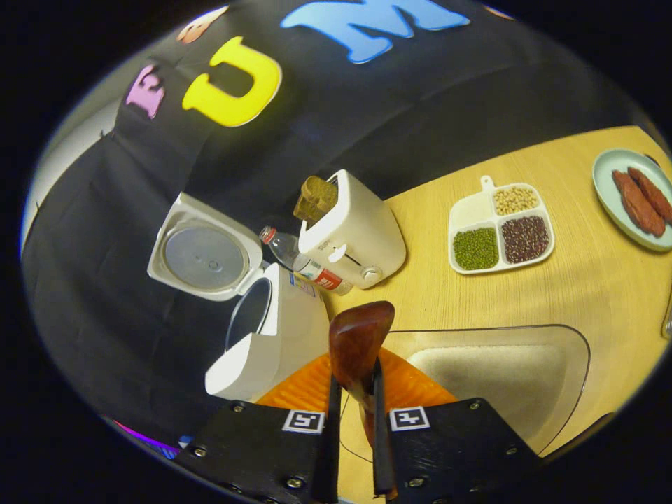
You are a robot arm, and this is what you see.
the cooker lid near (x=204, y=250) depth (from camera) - 40 cm
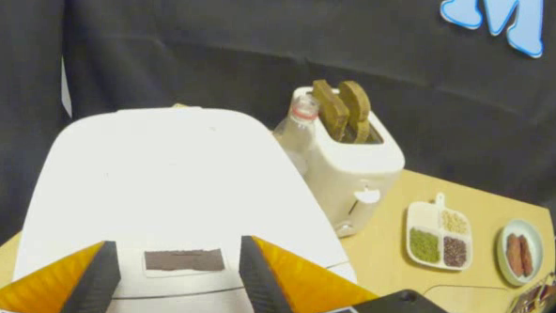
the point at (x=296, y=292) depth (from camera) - 11 cm
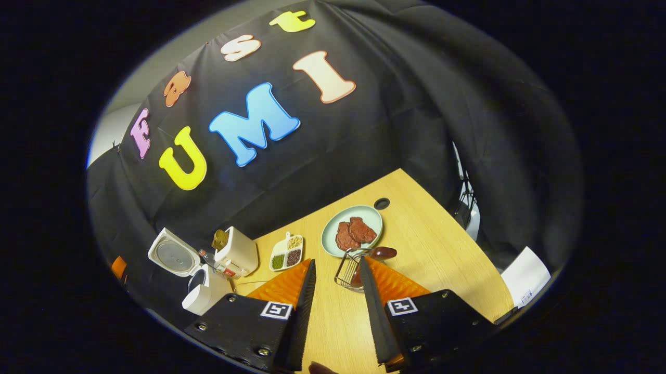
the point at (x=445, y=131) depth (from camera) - 55 cm
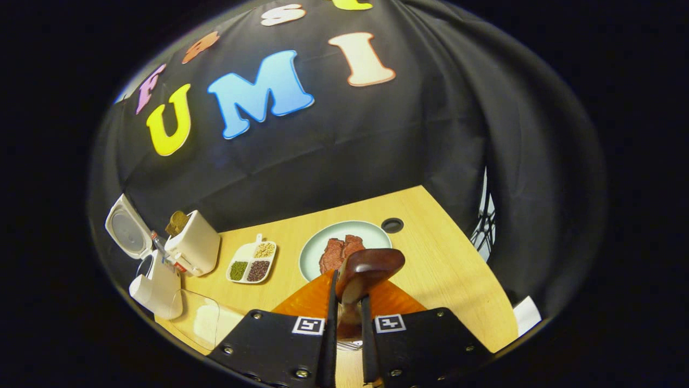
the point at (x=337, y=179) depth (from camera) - 59 cm
